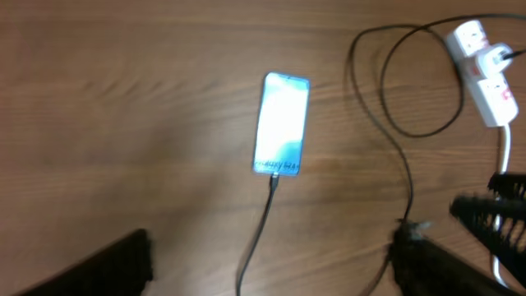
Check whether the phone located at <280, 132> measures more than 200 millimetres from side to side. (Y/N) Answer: N
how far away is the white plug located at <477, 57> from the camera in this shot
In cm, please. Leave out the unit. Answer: 46.1
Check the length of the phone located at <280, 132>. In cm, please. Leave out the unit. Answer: 15.7
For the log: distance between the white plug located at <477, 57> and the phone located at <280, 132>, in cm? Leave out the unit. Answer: 37.4
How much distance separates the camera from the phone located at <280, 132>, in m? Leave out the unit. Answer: 0.425
